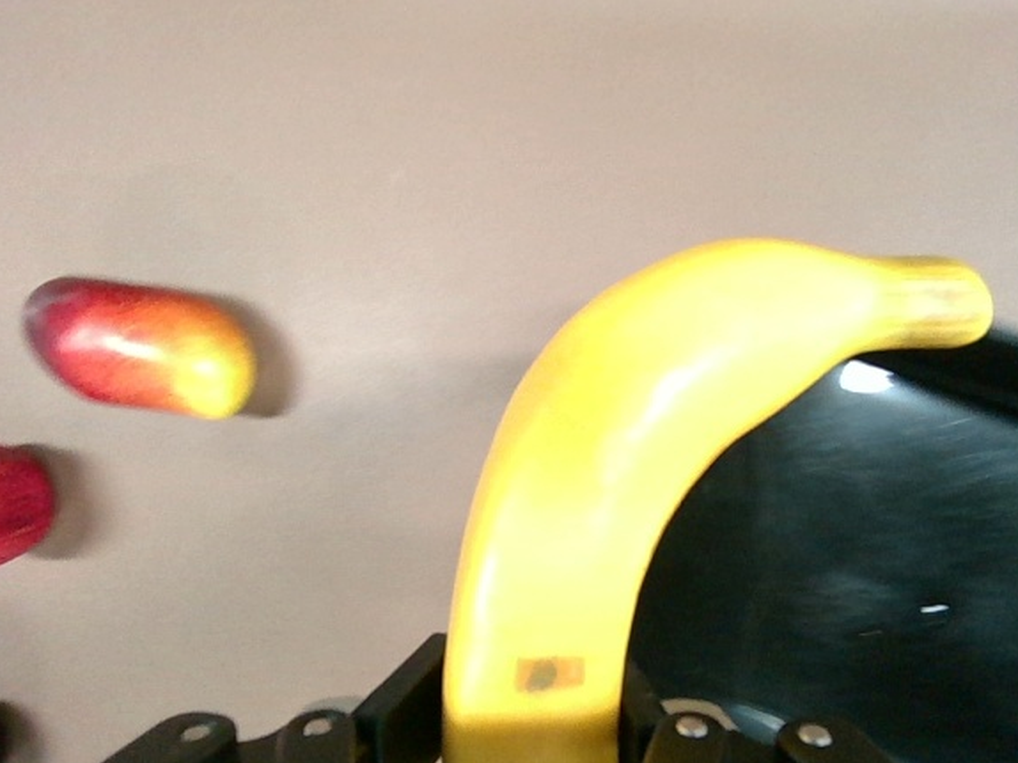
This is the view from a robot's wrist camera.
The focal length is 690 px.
Set the gripper width for the red-yellow mango: how wide is it? I need it in metres.
0.060
The red-yellow mango: how long? I need it in metres.
0.113
Which one's further back, the black box or the long yellow banana?
black box
